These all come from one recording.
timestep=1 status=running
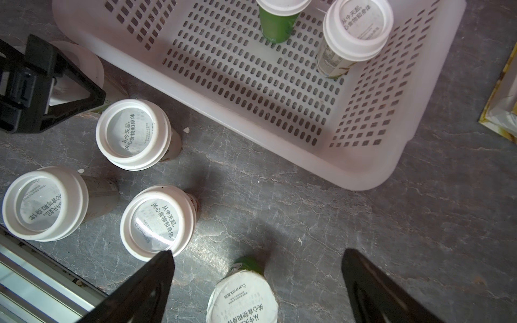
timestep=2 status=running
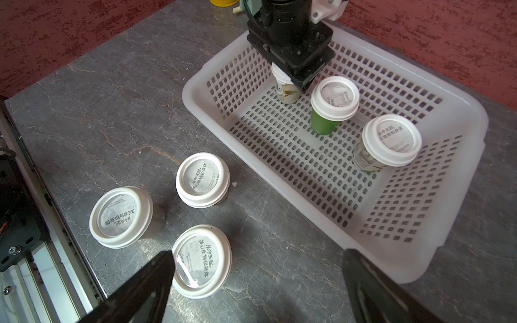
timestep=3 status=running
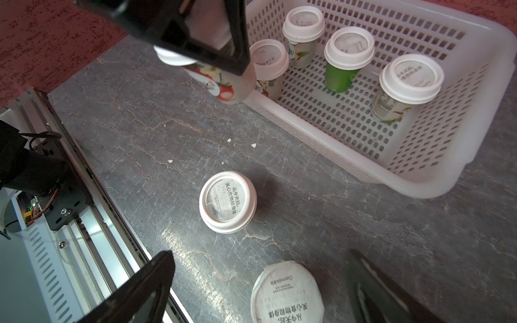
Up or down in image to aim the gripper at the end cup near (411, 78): up
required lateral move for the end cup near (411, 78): right
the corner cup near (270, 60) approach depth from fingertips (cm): 28.0
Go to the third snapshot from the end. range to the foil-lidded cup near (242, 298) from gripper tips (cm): 12.4
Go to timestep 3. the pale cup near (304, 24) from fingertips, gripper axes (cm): right by 8.3 / up by 14.2 / forward by 32.4
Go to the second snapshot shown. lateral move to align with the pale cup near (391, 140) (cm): right by 19.2
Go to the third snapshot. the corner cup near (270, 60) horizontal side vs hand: right
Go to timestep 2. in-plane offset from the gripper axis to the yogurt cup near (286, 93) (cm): right by 5.5 / up by 3.7
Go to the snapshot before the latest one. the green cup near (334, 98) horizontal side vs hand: right
